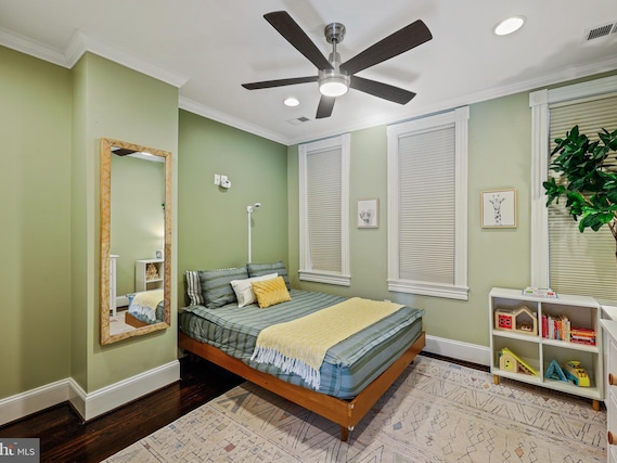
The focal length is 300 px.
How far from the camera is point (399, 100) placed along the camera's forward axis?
234cm

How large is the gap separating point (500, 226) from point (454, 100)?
1419 millimetres

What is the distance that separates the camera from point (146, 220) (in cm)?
260

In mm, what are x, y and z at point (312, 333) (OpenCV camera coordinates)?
(36, 809, 2339)

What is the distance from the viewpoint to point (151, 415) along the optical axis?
229 cm

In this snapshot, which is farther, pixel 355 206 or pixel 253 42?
pixel 355 206

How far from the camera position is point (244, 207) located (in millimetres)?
3972

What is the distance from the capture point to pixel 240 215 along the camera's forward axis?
12.8ft

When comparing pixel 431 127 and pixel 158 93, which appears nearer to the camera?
pixel 158 93

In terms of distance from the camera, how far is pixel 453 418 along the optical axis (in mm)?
2219

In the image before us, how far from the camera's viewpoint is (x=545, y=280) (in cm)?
272

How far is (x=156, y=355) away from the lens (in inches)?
104

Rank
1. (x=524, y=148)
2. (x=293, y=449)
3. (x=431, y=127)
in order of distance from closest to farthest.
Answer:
(x=293, y=449)
(x=524, y=148)
(x=431, y=127)

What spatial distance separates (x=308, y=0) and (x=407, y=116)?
6.69 ft

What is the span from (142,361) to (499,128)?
158 inches

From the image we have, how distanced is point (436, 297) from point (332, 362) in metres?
1.92

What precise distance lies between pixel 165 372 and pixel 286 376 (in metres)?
1.28

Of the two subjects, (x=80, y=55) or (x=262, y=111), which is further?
(x=262, y=111)

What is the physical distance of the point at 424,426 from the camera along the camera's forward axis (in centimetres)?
212

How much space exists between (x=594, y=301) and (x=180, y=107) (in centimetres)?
426

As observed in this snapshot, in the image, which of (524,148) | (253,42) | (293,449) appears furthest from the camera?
(524,148)

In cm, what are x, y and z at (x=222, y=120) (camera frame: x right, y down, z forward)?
(-105, -136, 364)

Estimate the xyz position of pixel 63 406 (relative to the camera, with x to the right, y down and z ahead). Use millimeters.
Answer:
(-1978, 1411, 2402)
